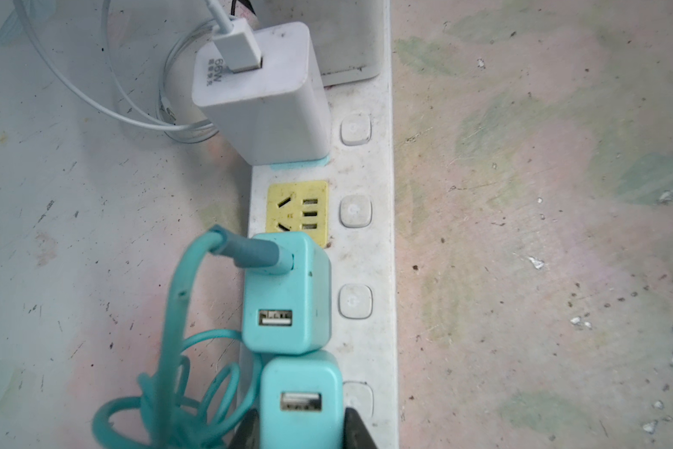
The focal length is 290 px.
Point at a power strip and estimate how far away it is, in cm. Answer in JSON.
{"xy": [376, 251], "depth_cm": 12.9}
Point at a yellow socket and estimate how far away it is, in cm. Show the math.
Pixel: (297, 206)
Opposite edges: (266, 213), (328, 213)
Apparent span = 328 - 266 = 62 px
Physical span: about 3.1 cm
Depth = focal length * physical span / apparent span = 290 * 3.1 / 62 = 14.5 cm
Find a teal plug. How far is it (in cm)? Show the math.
Pixel: (302, 396)
Opposite edges: (260, 419), (343, 419)
Apparent span = 343 - 260 = 83 px
Physical span: about 2.2 cm
Depth = focal length * physical span / apparent span = 290 * 2.2 / 83 = 7.7 cm
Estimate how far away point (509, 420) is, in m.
0.136
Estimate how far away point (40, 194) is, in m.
0.237
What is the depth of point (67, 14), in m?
0.269
